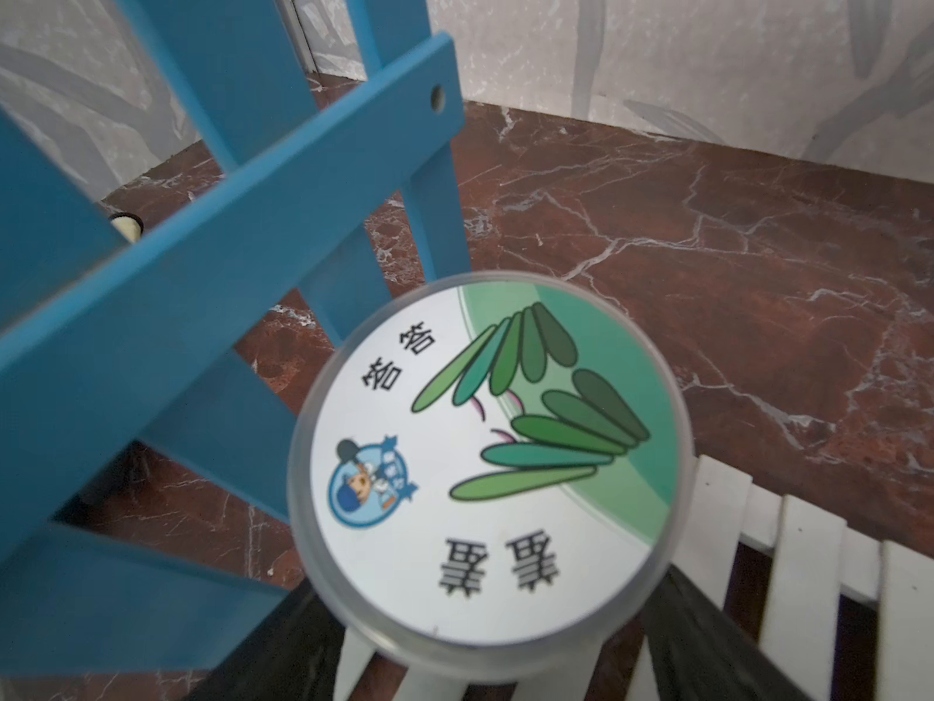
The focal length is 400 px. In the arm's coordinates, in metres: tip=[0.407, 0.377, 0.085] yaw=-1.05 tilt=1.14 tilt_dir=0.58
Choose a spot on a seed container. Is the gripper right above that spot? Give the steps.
Seed container: pixel (489, 472)
Going straight down, the gripper lands at: (495, 578)
Error right in the picture ≈ 0.002 m
Error up in the picture ≈ 0.010 m
Picture right, in the arm's axes = (cos(yaw), sin(yaw)) = (cos(-1.05), sin(-1.05)) = (0.498, -0.867)
Picture up, in the arm's axes = (-sin(yaw), cos(yaw)) = (0.867, 0.498)
Move = error right × picture right + error up × picture up = 0.002 × (0.498, -0.867) + 0.010 × (0.867, 0.498) = (0.010, 0.003) m
Goal = tip + move = (0.407, 0.377) + (0.010, 0.003) = (0.417, 0.380) m
Length of the move = √(0.010² + 0.003²) = 0.010 m
Lined up (within 0.02 m)? 0.010 < 0.02, so yes
